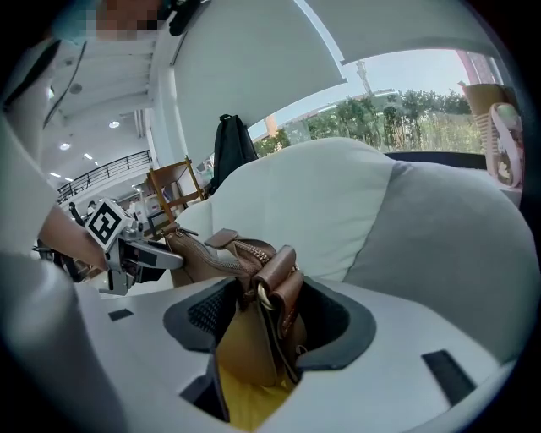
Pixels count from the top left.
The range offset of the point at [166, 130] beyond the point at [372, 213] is 102.7 cm.
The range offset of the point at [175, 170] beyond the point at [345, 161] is 57.5 cm.
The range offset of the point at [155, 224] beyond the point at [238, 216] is 122.3 cm.
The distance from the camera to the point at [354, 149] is 16.1 cm.
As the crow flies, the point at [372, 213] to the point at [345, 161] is 8.5 cm.
